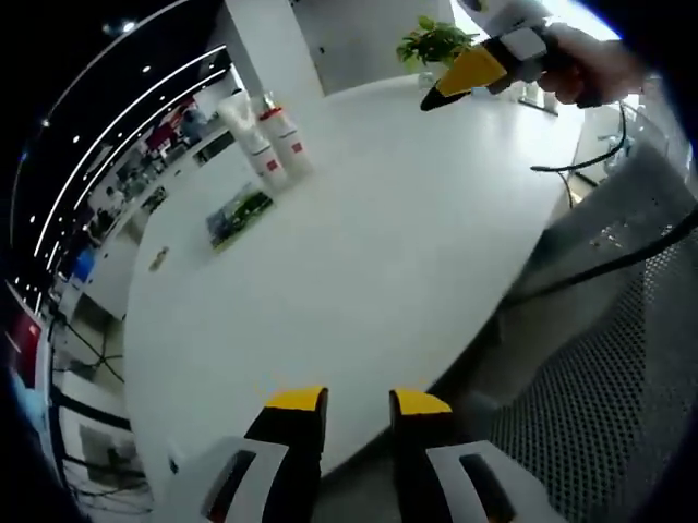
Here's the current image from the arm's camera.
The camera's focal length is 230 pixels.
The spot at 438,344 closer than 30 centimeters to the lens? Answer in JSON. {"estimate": true}
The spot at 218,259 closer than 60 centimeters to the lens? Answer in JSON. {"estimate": true}
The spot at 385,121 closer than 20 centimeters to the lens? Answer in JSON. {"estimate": false}
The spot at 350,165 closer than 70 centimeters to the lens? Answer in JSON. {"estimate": true}
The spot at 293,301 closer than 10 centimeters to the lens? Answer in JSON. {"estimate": false}
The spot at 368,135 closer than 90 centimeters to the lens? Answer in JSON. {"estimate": true}
